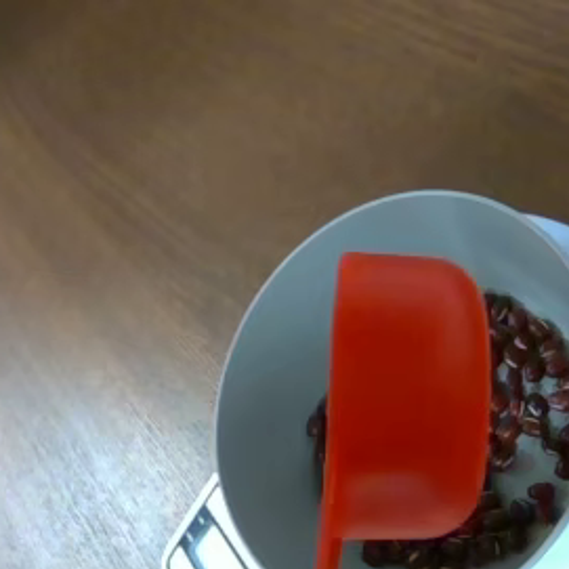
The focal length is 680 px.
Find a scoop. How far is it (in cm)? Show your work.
Position in the image: (410, 364)
Edges: (327, 431), (486, 441)
Apparent size = √((486 - 327)² + (441 - 431)²) = 159 px
Physical size ≈ 2.8 cm
Depth = focal length · physical size / apparent size = 680 · 2.8 / 159 = 12.0 cm
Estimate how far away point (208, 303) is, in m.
0.364
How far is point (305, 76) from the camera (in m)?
0.369
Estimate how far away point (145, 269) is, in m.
0.403
